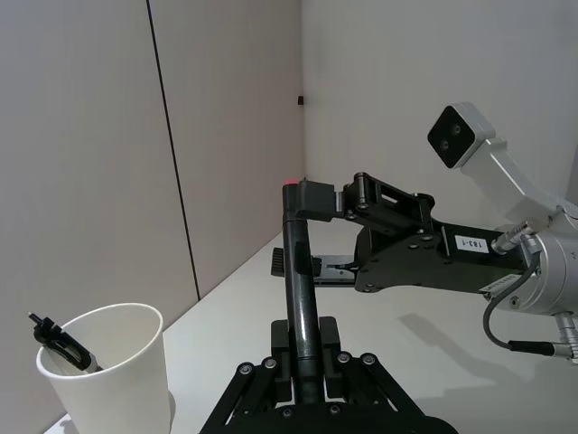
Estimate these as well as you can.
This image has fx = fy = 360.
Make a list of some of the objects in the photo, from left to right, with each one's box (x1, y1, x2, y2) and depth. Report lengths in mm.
- black pen: [28, 312, 102, 373]; 261 mm
- white paper cup: [36, 304, 171, 434]; 253 mm

